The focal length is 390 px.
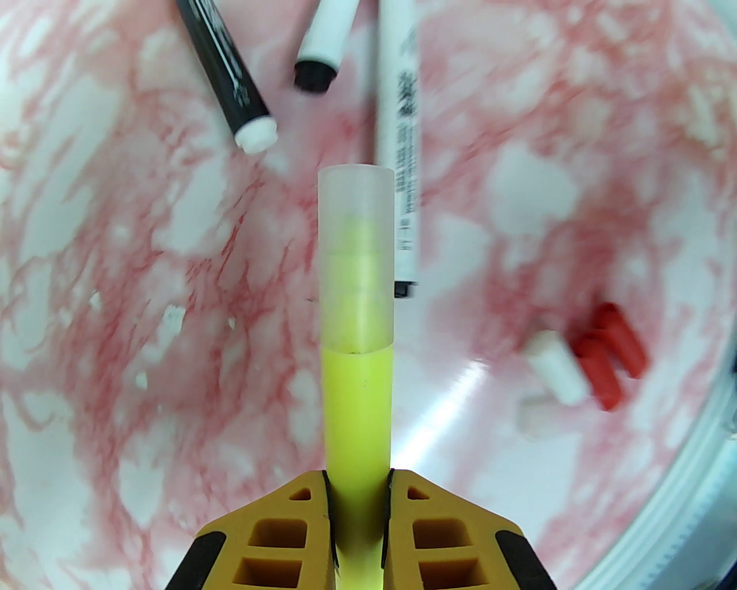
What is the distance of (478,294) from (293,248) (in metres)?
0.071

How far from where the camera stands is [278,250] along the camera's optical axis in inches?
5.32

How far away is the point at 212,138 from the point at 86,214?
0.062m

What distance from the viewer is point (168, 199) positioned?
12.9 centimetres

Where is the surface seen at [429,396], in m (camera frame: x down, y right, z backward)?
(0.038, 0.028, -0.145)

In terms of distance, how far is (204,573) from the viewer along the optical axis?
0.159ft

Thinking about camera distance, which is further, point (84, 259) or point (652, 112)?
point (652, 112)

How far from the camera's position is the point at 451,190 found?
140mm

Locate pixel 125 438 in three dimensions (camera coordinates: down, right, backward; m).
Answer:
(0.060, -0.098, -0.134)

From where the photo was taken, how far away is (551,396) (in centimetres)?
15.1

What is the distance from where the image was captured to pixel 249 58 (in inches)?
5.02

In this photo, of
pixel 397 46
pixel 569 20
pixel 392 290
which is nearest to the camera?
pixel 392 290

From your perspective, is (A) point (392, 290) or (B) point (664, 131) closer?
(A) point (392, 290)

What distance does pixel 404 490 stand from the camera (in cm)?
7.9

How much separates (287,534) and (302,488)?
0.012 m

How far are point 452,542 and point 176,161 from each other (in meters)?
0.149

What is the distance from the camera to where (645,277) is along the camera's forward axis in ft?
0.502

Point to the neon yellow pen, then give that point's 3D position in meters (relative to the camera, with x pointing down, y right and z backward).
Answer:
(356, 403), at (0.021, 0.000, -0.075)
